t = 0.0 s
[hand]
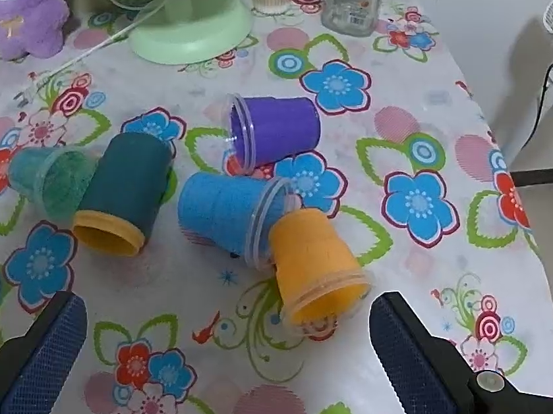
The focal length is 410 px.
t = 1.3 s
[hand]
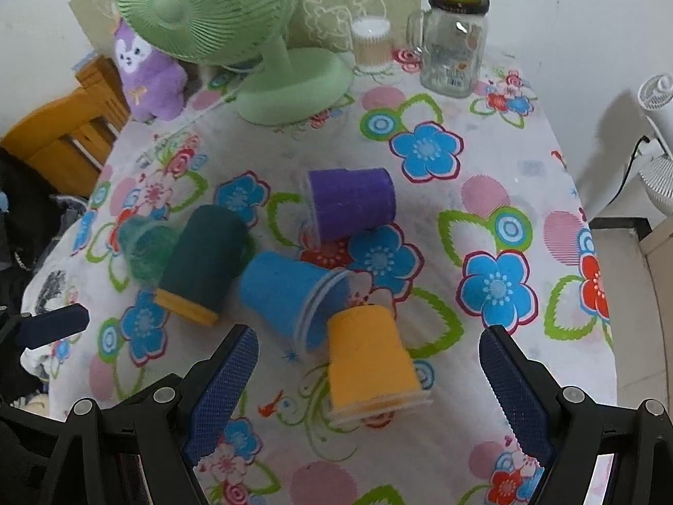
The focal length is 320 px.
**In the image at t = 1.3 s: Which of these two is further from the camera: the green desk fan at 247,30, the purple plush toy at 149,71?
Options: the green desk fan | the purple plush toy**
the purple plush toy

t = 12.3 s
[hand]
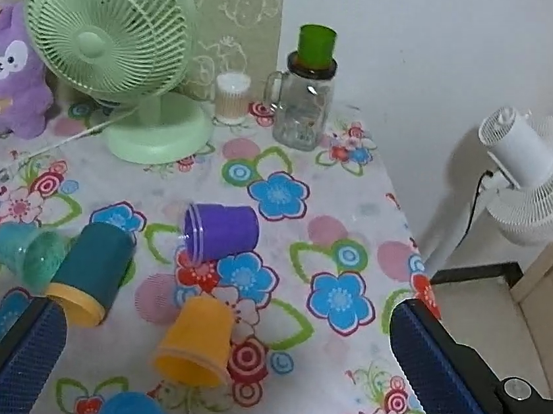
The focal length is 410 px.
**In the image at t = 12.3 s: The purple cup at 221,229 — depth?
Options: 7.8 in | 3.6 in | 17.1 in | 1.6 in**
17.1 in

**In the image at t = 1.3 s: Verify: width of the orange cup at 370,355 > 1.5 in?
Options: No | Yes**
Yes

